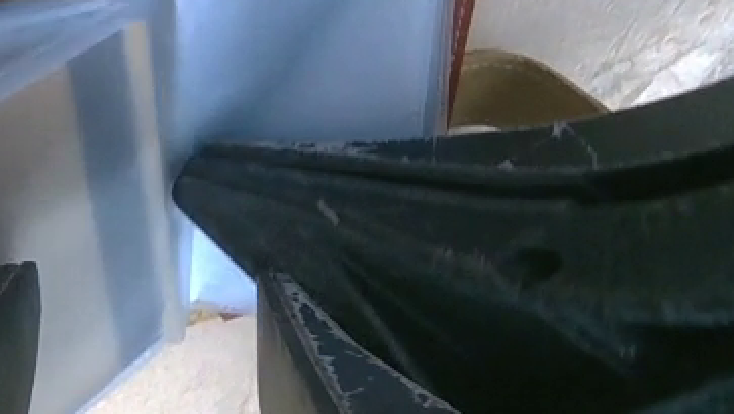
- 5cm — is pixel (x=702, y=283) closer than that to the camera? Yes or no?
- No.
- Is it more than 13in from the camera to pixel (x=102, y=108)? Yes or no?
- No.
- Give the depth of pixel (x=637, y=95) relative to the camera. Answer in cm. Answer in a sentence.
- The distance between the lens and pixel (x=637, y=95) is 26.2cm.
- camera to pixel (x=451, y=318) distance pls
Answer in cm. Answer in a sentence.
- Pixel (x=451, y=318) sits 14.4cm from the camera.
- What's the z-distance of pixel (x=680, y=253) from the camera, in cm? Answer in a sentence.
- In this image, the depth of pixel (x=680, y=253) is roughly 12.2cm.
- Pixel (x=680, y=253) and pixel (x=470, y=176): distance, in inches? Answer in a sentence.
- A straight line from pixel (x=680, y=253) to pixel (x=470, y=176) would be 1.6in long.
